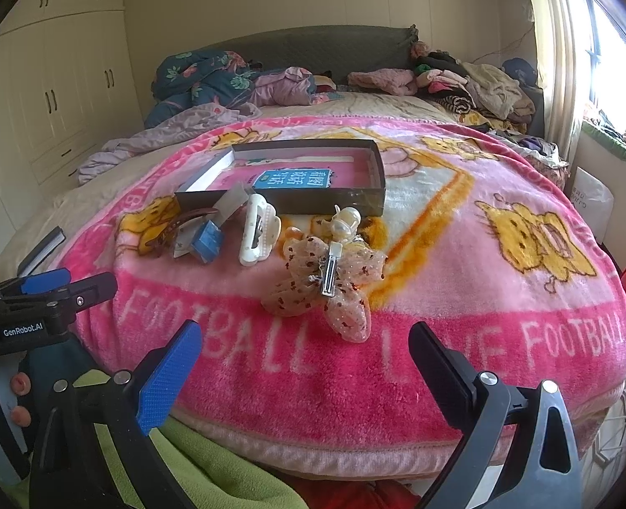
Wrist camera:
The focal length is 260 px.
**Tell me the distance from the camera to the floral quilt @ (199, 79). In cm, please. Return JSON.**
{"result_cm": 110.7}

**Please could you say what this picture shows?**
The picture shows gripper jaws in front of a bed where a sheer bow clip, an open-looking dark-edged box and other small items lie on a pink patterned blanket.

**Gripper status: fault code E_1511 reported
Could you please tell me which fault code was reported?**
The reported fault code is E_1511.

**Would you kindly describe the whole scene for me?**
A bed is spread with a pink blanket that has yellow cartoon animals and lettering about football on it. On the blanket are a shallow dark-edged box, a sheer spotted bow with a metal clip, and a few other small items, with gripper jaws reaching in from the front. Piles of clothes and bedding lie near the headboard, with pale cupboards on the left and a bright window on the right.

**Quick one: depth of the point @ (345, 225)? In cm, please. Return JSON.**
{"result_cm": 26.2}

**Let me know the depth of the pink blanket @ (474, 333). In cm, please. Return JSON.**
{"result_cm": 18.8}

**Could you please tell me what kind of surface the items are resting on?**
A blanket-covered bed

